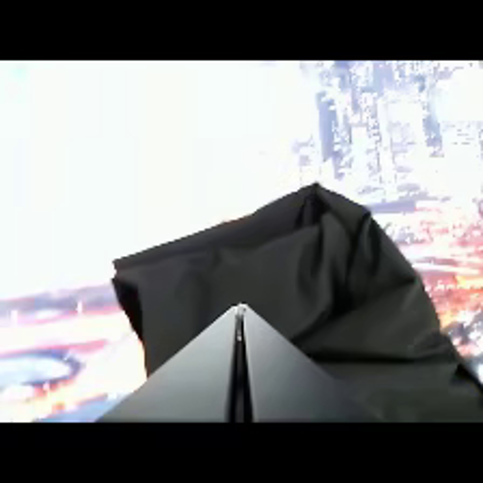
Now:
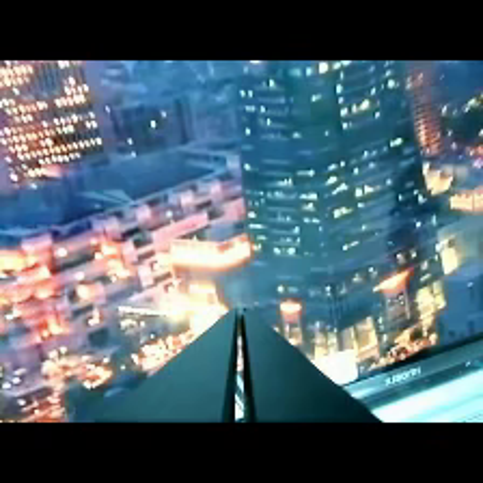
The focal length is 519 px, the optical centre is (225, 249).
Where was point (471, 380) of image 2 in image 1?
out of view
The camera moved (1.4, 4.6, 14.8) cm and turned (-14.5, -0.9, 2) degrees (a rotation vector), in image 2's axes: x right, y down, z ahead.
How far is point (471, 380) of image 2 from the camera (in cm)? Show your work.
Same point in image 1: out of view, so can't triangulate
Depth: about 38.1 cm
